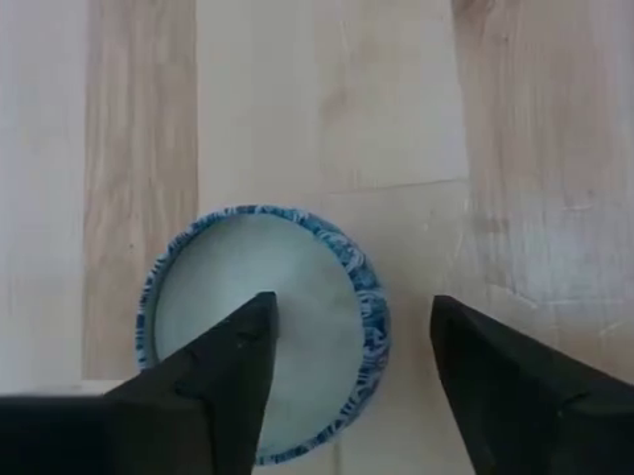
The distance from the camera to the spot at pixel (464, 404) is 88mm.
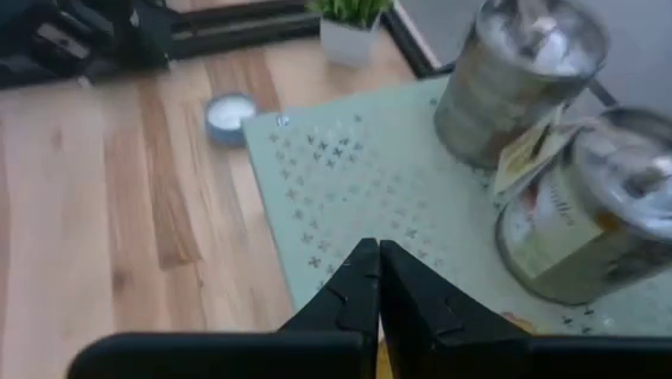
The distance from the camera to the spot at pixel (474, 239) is 243mm.
